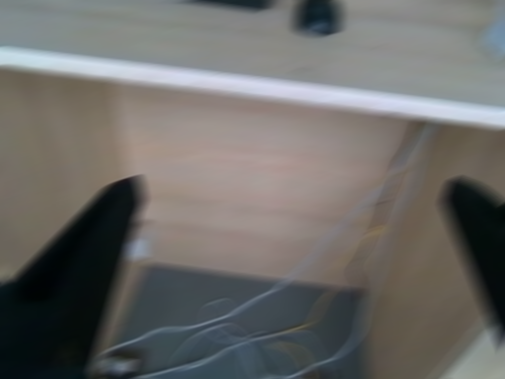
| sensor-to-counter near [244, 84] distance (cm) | 33.9 |
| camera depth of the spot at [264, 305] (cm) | 120.9 |
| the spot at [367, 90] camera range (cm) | 33.6 |
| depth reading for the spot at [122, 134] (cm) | 97.0 |
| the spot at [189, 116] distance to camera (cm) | 92.0 |
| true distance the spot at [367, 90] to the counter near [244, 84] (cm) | 10.5 |
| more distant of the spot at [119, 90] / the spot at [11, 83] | spot at [119, 90] |
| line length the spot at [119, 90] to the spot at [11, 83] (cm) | 33.9 |
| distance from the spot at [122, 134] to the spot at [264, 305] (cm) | 64.6 |
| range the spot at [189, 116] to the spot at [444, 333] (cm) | 68.7 |
